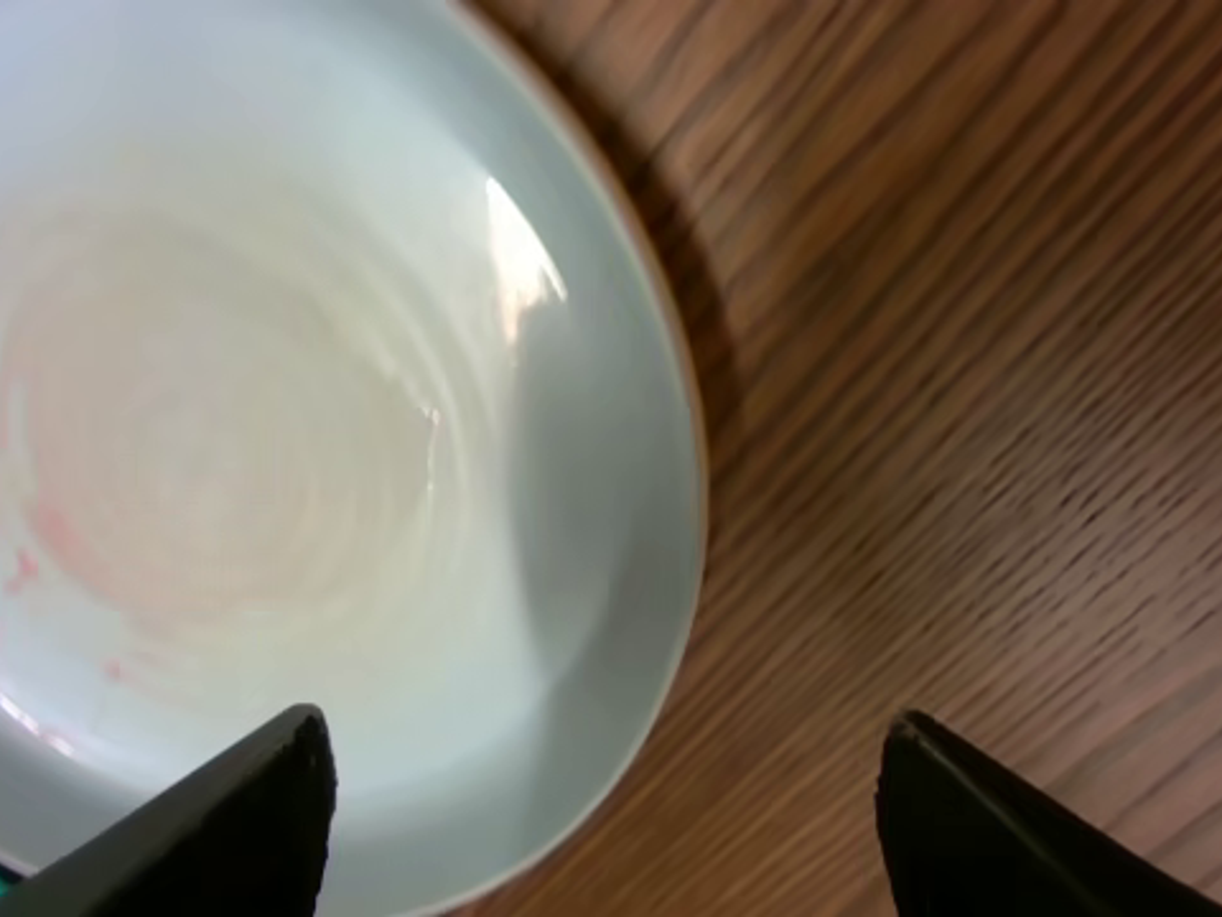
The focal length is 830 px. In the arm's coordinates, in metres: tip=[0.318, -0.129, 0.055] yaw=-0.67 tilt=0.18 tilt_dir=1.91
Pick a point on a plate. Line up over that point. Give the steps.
Plate: pixel (248, 441)
Going straight down, the gripper lands at: (646, 567)
Offset right in the picture: about -0.076 m
Offset up in the picture: about 0.017 m
Picture right, in the arm's axes = (cos(yaw), sin(yaw)) = (cos(-0.67), sin(-0.67)) = (0.784, -0.621)
Picture up, in the arm's axes = (-sin(yaw), cos(yaw)) = (0.621, 0.784)
Move = offset right * picture right + offset up * picture up = -0.076 * (0.784, -0.621) + 0.017 * (0.621, 0.784) = (-0.049, 0.061) m
Target = tip + move = (0.318, -0.129) + (-0.049, 0.061) = (0.269, -0.068) m
Length of the move = sqrt((-0.049)^2 + 0.061^2) = 0.078 m
Lined up before moving (within 0.02 m)? 0.078 >= 0.02, so no
